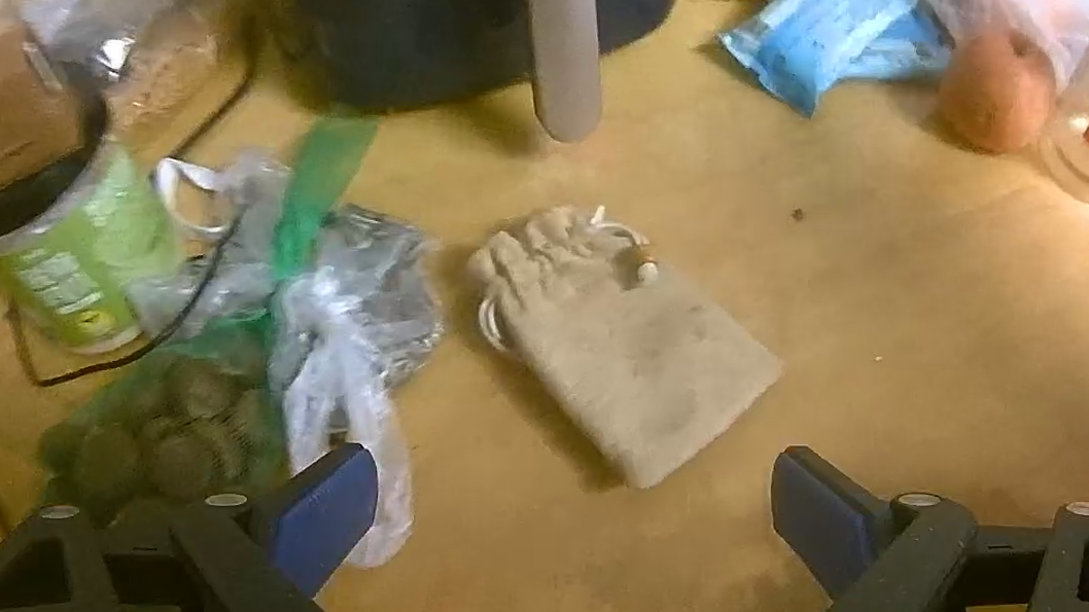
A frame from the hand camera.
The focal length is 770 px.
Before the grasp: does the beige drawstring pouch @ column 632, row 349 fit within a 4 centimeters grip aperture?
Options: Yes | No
No
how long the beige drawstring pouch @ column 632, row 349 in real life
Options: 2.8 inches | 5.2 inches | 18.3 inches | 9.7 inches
5.2 inches
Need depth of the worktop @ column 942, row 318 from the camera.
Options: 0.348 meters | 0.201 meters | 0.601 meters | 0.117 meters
0.348 meters
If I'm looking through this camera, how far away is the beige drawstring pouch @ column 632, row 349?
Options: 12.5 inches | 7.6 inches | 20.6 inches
12.5 inches
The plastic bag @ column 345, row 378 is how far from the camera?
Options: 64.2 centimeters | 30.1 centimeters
30.1 centimeters
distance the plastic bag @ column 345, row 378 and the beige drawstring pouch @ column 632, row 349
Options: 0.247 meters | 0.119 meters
0.119 meters
